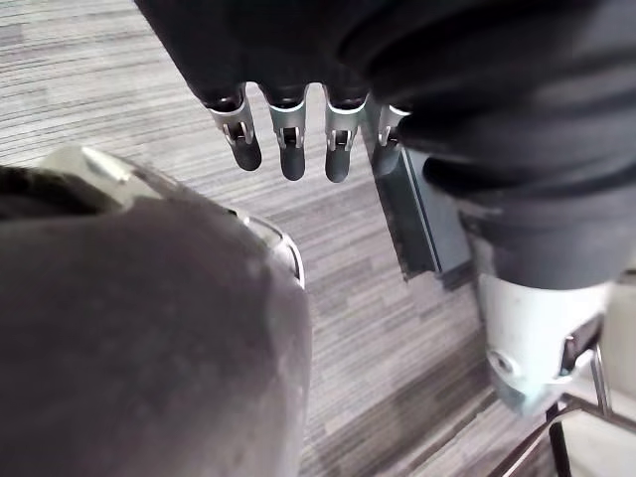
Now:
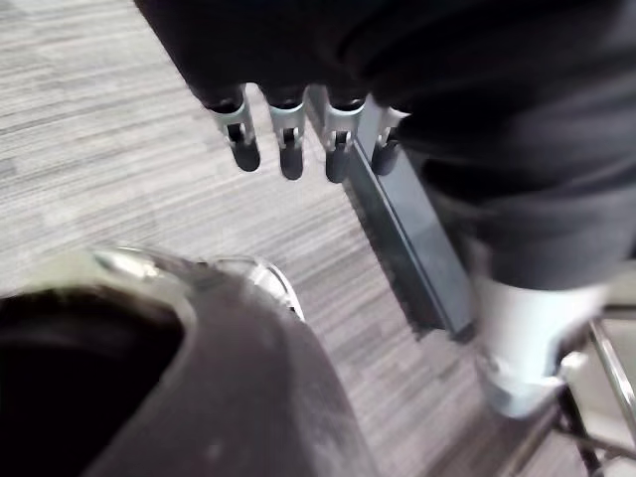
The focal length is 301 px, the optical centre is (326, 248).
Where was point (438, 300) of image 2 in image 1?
[432, 242]
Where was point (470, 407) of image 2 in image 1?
[445, 348]
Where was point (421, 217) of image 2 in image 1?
hidden
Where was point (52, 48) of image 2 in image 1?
out of view
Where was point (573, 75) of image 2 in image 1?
on the gripper
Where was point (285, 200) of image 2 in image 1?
hidden
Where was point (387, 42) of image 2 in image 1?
on the gripper
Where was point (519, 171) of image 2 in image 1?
on the gripper
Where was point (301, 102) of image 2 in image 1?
on the gripper
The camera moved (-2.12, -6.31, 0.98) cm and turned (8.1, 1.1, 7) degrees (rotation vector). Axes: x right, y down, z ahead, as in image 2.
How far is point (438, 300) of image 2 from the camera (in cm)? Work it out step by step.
Match in image 1: (432, 242)
Lens distortion: small
Without the rotation = (432, 242) rotated by (-8.1, -1.1, -7) degrees = (427, 272)
Disparity in y = 272 - 300 = -28 px
Pixels from centre = 272 - 248 = 24 px
Depth = (focal length × move down - pixels from centre × move ahead) / disparity = (301 × (-6.31) - 24 × 0.98) / (-28) = (-1899.31 - 23.52) / (-28) = -1922.83 / (-28) = 68.7 cm
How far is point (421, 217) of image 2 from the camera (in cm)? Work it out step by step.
Match in image 1: hidden, so can't triangulate
Depth by eye ≈ 66.7 cm
